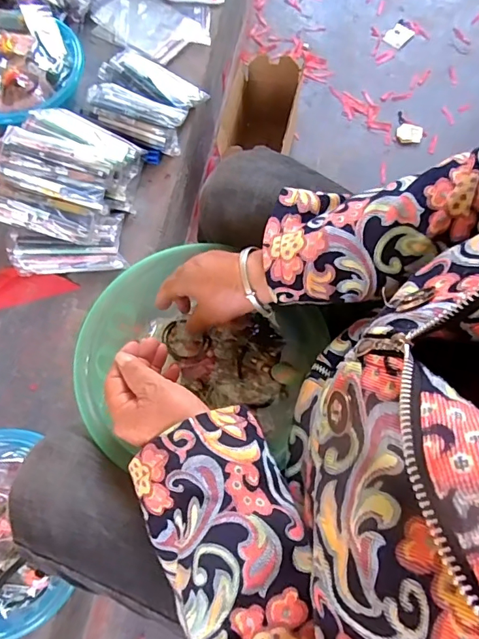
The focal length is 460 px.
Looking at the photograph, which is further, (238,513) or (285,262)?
(285,262)

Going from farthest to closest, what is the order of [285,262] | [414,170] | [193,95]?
1. [414,170]
2. [193,95]
3. [285,262]

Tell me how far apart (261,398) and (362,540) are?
25.1 centimetres

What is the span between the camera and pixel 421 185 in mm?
360

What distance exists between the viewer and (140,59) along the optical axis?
0.787 meters

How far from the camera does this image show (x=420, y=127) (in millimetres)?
1004

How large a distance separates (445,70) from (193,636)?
1.202 m

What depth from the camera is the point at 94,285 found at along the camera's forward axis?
2.357 feet

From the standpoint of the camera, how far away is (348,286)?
0.385 m

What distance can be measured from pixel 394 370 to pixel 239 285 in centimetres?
20.4

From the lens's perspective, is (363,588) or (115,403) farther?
(115,403)

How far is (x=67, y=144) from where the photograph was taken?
662 mm

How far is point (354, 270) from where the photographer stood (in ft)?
1.219

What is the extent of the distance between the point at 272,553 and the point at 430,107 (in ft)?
3.419

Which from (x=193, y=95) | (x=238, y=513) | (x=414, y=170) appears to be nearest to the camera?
(x=238, y=513)

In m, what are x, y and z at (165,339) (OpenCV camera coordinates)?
(-0.079, 0.021, 0.493)

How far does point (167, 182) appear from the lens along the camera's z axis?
76.1cm

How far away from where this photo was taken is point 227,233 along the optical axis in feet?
1.536

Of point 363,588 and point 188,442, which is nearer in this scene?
point 363,588

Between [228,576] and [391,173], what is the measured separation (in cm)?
90.0

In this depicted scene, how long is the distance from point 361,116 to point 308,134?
132 millimetres

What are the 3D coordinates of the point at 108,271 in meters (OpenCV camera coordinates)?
(-0.206, -0.076, 0.720)

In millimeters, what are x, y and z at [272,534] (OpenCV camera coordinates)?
(21, 140, 311)
